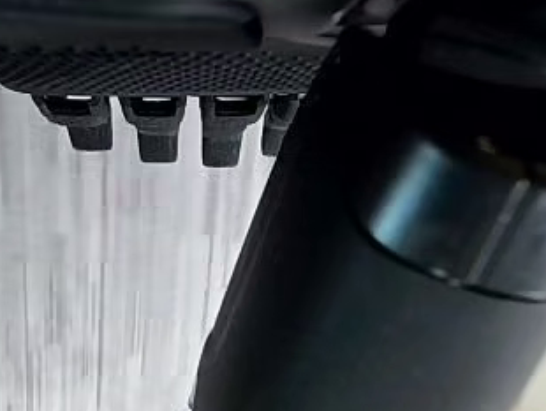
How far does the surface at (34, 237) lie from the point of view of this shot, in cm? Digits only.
74.4
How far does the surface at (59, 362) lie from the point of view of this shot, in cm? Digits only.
85.2
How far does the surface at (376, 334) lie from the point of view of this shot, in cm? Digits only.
5.7
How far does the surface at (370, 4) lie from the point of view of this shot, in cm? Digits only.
5.8
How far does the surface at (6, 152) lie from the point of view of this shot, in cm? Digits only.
67.3
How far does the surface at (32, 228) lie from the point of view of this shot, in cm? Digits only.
73.7
